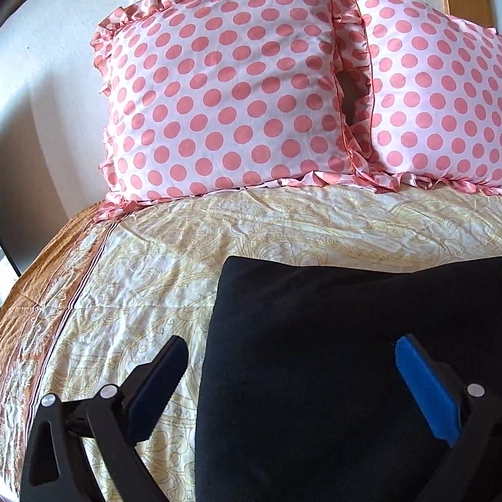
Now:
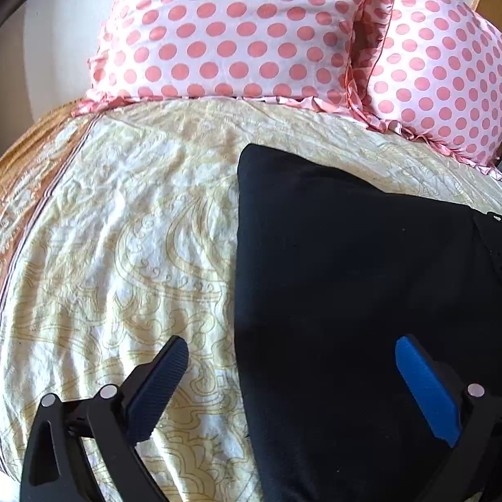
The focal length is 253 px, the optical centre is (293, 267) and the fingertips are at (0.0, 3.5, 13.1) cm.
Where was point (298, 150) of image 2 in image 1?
[293, 245]
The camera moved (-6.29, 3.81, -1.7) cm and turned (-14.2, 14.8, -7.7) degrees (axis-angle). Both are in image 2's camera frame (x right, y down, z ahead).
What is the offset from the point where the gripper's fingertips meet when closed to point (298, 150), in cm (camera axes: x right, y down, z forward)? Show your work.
In image 1: (293, 245)
Lens distortion: small
Corrected for the turn = (293, 245) rotated by (14.2, -14.8, 7.7) degrees = (232, 173)
Parallax in x = 232 − 298 = -66 px
Pixels from centre = 232 − 293 = -61 px
Depth = (focal length × move right − pixels from centre × move ahead) ÷ parallax = (253 × (-6.29) − (-61) × (-1.7)) ÷ (-66) = (-1591.37 − 103.7) ÷ (-66) = -1695.07 ÷ (-66) = 25.7 cm
Right of the camera ≈ 0.6 cm
Down from the camera ≈ -13.0 cm
From the fingertips = (right, down, depth) − fingertips = (0.6, -13.0, 25.7) − (0.0, 3.5, 13.1) = (0.6, -16.5, 12.6) cm
If I closed now, would that point be between the fingertips? no
